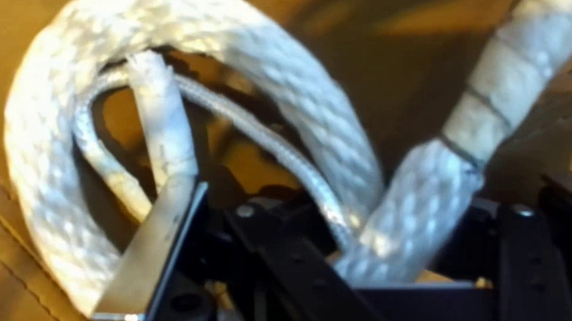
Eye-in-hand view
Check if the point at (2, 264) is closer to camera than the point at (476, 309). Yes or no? no
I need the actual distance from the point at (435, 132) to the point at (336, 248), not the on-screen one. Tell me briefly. Somewhere around 4.6 centimeters.
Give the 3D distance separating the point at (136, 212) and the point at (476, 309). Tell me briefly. The distance is about 9.6 centimeters.
